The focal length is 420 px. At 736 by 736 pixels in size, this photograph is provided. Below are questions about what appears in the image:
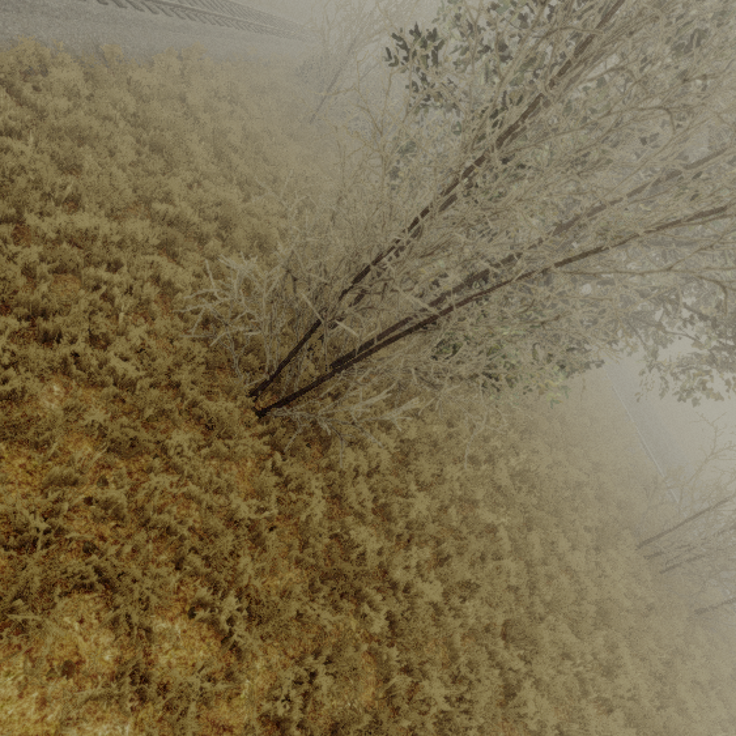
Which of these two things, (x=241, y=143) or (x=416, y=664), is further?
(x=241, y=143)

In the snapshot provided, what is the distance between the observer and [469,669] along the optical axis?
231 inches

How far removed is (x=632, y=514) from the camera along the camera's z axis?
46.1 feet

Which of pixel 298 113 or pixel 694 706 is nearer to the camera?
pixel 694 706

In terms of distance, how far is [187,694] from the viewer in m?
3.97

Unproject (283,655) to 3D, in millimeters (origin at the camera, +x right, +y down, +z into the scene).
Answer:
(-967, 3272, 4655)

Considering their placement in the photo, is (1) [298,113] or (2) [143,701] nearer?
(2) [143,701]

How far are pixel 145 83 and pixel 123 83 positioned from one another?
4.61 feet

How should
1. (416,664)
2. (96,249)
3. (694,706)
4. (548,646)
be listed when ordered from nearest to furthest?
(416,664) → (96,249) → (548,646) → (694,706)

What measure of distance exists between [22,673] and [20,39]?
1056 cm

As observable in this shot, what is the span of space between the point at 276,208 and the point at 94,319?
279 inches

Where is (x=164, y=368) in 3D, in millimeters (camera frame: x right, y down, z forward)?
(-2892, 8, 5850)

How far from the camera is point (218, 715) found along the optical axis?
4.17 meters

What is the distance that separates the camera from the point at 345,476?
6939 mm

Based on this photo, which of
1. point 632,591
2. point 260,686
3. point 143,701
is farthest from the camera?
point 632,591

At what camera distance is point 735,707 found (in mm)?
10155

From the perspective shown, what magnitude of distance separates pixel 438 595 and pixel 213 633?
11.2 ft

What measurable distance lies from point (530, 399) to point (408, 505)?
8.79m

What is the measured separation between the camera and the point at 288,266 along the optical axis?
21.0 feet

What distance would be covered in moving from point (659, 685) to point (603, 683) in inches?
111

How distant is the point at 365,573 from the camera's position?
243 inches

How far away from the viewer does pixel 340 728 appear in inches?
183

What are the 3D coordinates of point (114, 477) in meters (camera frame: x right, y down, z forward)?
(-3.05, 1.33, 4.92)
